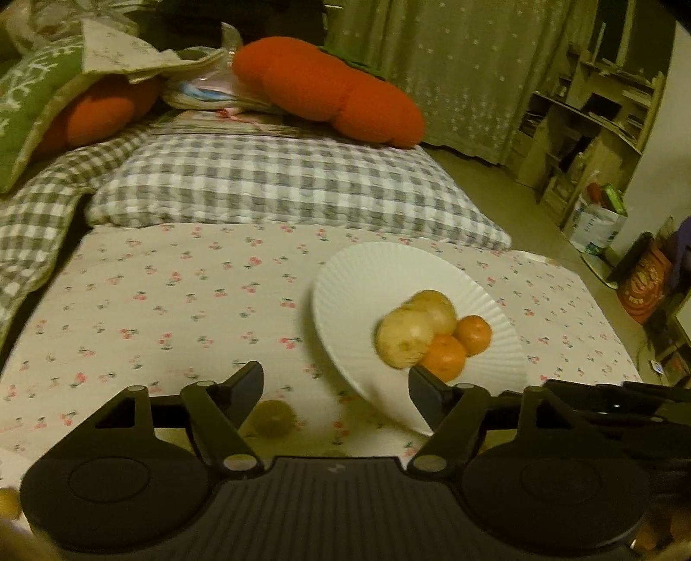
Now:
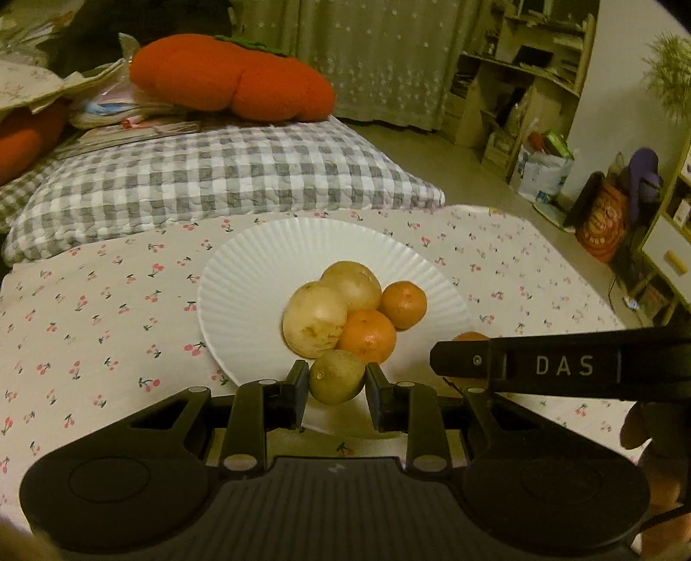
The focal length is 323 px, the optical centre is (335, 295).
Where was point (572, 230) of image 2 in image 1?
[615, 286]
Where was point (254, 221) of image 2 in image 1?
[345, 235]
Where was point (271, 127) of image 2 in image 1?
[366, 148]
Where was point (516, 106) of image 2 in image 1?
[580, 154]
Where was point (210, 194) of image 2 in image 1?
[311, 202]
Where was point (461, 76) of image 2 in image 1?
[531, 115]
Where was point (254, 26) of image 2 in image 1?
[340, 33]
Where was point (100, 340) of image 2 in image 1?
[194, 318]
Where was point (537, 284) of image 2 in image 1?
[577, 335]
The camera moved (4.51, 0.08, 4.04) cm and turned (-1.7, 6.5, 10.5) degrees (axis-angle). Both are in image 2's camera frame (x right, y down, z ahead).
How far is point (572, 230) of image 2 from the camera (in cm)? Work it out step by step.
Match in image 1: (615, 286)
Lens distortion: too large to triangulate
Estimated depth ≈ 125.7 cm
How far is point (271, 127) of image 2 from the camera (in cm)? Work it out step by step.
Match in image 1: (366, 148)
Lens distortion: too large to triangulate
Estimated depth ≈ 41.1 cm
